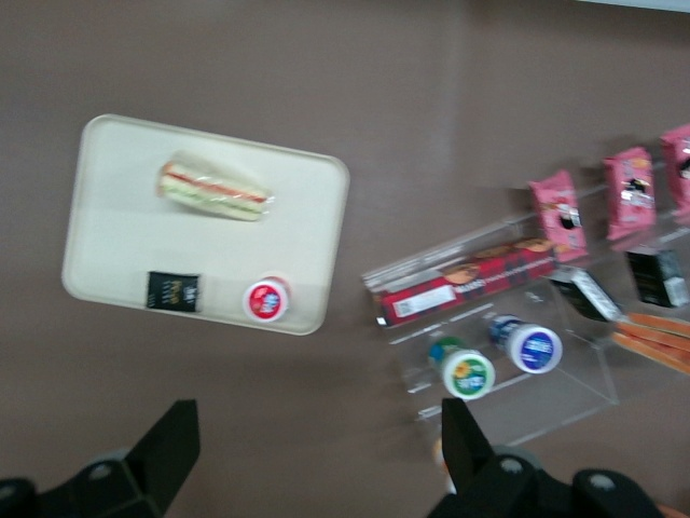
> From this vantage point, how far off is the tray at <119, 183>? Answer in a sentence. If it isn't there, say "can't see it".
I'd estimate 23.5 inches.
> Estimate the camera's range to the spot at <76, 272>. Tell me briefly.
Estimated at 23.6 inches.
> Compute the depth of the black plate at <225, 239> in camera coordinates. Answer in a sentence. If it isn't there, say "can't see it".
can't see it
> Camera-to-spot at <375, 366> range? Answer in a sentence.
The camera is 24.9 inches from the spot at <375, 366>.
